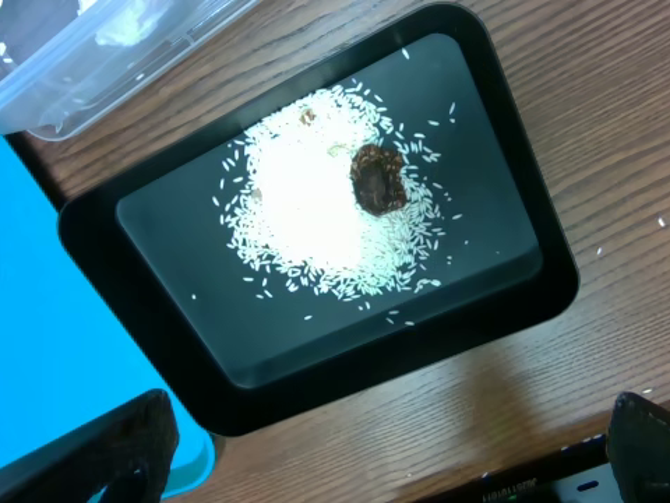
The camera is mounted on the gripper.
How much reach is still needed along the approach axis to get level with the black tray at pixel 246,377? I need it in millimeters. 202 millimeters
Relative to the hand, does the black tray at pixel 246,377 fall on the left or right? left
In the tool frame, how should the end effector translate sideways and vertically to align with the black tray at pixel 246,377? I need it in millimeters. left: 111 millimeters; down: 162 millimeters
